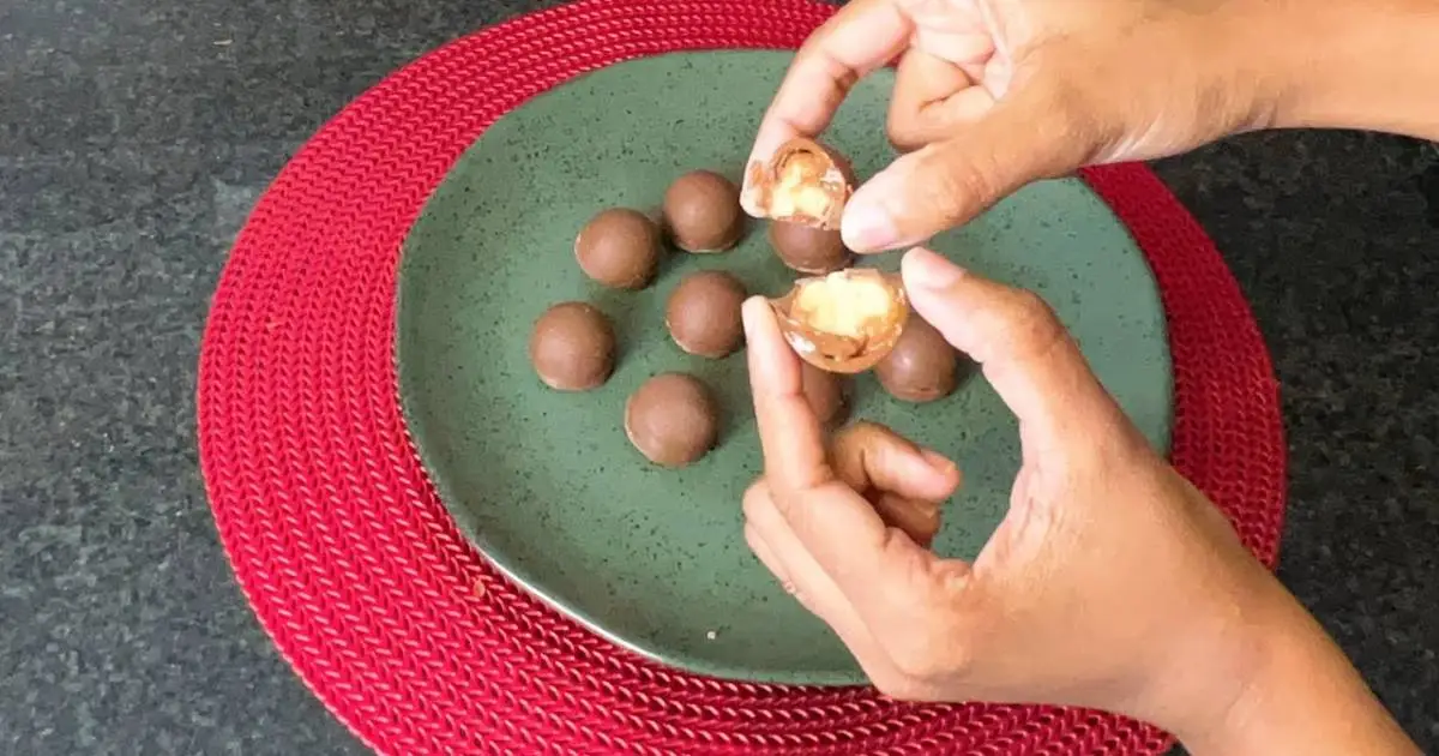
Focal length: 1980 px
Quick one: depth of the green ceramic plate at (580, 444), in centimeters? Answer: It's about 59.4 centimeters away.
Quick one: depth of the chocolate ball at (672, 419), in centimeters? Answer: It's about 58.1 centimeters away.
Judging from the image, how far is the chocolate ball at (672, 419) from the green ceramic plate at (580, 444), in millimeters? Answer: roughly 32 millimeters
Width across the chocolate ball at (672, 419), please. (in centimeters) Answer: It's about 2.8 centimeters across.
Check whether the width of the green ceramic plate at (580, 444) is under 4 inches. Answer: No.
